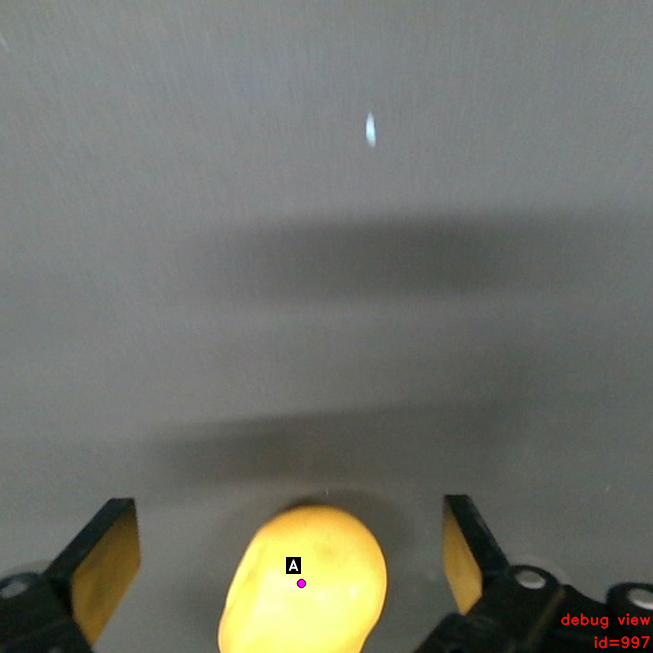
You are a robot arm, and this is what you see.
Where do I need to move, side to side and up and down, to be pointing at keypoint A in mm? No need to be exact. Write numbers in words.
right one millimetre; down forty-one millimetres

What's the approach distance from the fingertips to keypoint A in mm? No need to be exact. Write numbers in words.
thirty-nine millimetres

